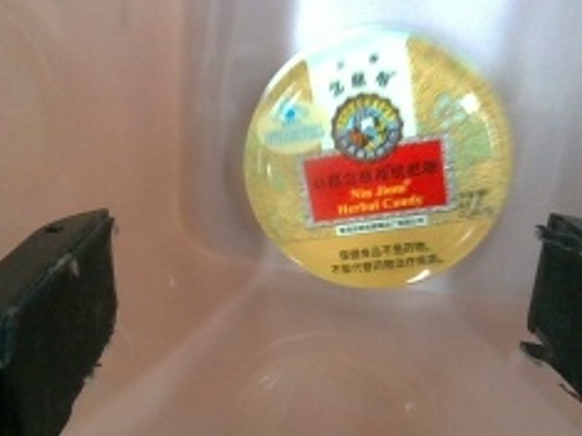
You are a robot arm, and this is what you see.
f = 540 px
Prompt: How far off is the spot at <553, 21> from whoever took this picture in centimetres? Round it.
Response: 15 centimetres

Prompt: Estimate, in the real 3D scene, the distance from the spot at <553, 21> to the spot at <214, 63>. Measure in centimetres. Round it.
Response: 10 centimetres

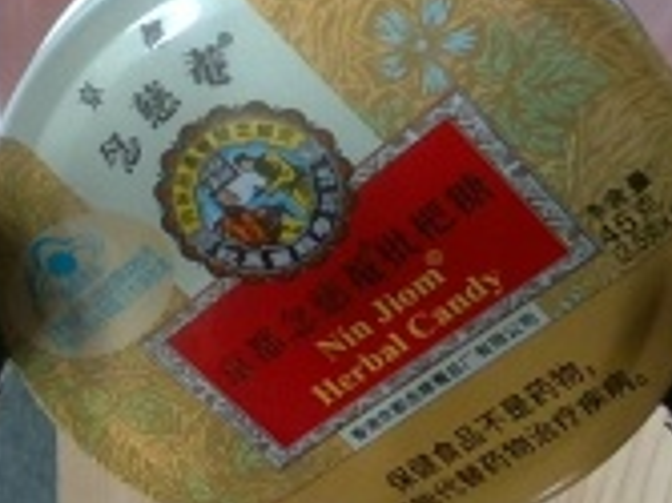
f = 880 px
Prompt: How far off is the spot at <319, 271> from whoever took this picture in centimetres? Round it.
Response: 8 centimetres

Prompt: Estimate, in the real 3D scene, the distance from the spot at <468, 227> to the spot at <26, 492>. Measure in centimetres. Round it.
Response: 122 centimetres

